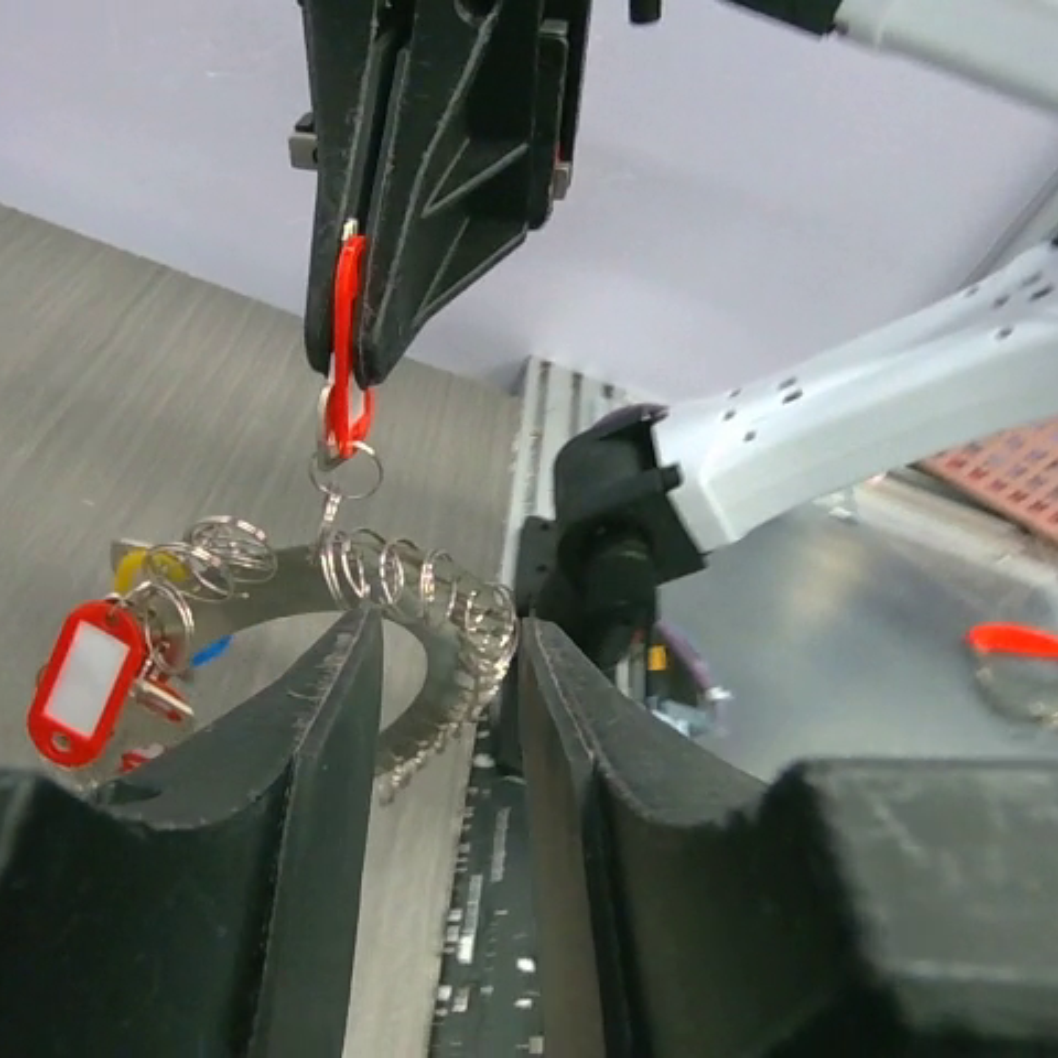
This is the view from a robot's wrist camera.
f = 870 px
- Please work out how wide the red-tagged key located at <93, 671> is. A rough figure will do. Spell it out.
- Two centimetres.
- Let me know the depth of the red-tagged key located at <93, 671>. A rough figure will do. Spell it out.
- Twenty-two centimetres.
